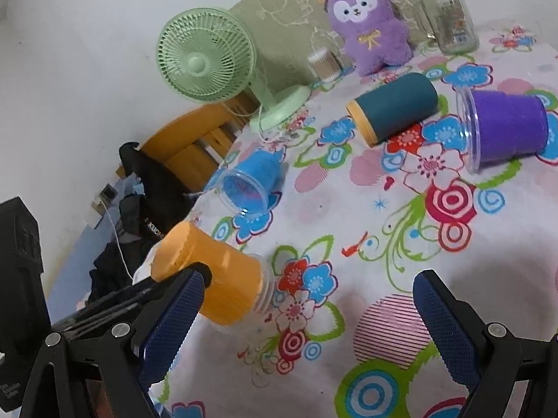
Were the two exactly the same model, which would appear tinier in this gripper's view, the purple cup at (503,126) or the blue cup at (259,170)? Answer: The blue cup.
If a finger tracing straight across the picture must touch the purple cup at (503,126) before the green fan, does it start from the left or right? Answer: Right.
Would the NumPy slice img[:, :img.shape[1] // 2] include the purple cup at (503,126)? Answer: No.
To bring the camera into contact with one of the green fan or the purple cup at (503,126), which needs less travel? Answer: The purple cup.
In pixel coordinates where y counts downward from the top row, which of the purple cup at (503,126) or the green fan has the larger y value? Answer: The purple cup.
